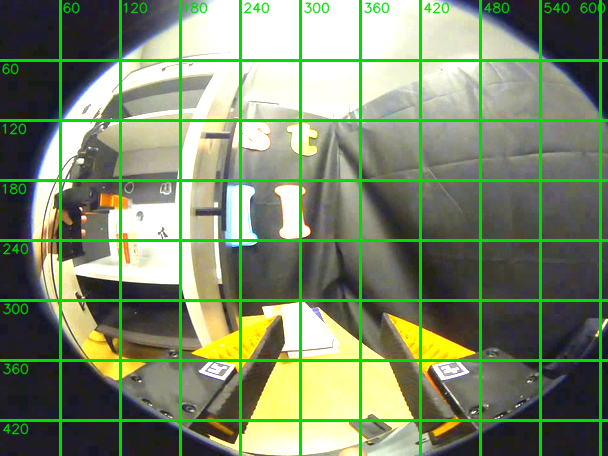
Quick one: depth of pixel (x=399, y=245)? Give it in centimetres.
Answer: 76.5 cm
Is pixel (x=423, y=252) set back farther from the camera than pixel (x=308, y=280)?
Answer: no
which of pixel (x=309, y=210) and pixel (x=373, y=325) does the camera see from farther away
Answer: pixel (x=309, y=210)
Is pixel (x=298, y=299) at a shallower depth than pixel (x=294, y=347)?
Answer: no
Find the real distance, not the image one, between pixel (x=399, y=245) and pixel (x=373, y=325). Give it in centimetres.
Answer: 46.6 cm
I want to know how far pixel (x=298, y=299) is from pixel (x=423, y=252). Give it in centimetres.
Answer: 68.2 cm
